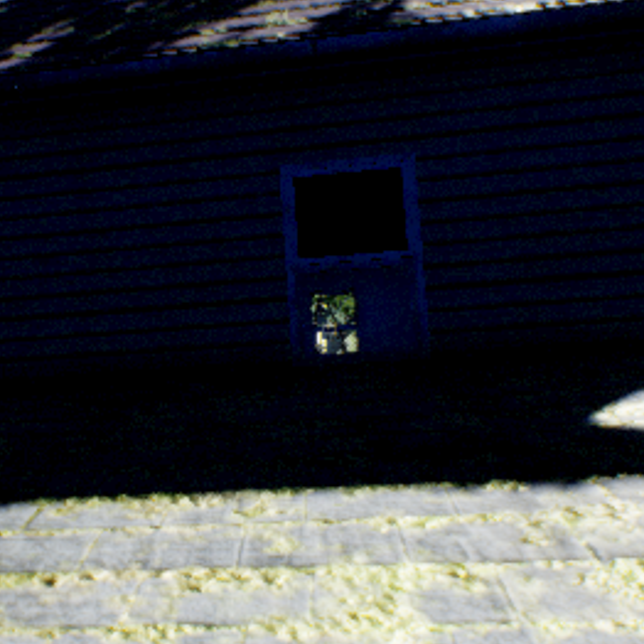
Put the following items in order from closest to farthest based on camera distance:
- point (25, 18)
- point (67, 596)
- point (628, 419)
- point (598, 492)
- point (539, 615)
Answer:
point (539, 615), point (67, 596), point (598, 492), point (628, 419), point (25, 18)

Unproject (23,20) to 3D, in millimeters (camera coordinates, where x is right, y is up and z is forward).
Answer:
(-2925, 2941, 7317)

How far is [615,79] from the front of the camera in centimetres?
625

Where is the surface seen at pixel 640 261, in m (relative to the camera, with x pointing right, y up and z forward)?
(2.27, 0.44, 6.17)

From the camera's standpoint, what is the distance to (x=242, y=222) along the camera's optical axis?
20.2 feet

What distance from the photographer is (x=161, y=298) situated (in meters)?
6.14

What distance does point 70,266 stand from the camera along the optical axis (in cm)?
615

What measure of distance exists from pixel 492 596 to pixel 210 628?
0.84 meters

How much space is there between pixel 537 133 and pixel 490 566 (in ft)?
14.3

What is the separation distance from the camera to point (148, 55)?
6.00 m

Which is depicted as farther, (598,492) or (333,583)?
(598,492)

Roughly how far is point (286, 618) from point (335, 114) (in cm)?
464

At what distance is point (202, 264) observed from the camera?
20.2 ft

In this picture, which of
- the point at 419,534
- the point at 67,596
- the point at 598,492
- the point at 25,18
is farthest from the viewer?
the point at 25,18

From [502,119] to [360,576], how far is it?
4.52 m

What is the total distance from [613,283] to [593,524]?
3575mm

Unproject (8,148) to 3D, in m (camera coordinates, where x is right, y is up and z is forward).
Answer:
(-2.61, 1.44, 6.20)

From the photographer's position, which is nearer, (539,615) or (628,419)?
(539,615)

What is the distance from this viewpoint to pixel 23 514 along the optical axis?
3.20 m

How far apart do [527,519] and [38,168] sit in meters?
4.86

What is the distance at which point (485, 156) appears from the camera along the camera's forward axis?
6211 mm

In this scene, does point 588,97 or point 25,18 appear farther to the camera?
point 25,18

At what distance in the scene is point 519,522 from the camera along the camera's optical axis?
9.72ft
